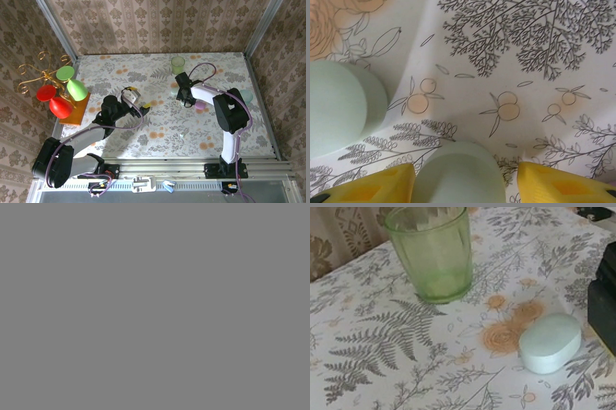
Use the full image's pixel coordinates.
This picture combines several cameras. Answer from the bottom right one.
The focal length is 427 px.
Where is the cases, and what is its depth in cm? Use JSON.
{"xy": [549, 344], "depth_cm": 34.6}
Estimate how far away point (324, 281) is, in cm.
52.4
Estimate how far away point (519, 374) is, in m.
0.358
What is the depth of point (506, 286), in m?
0.463
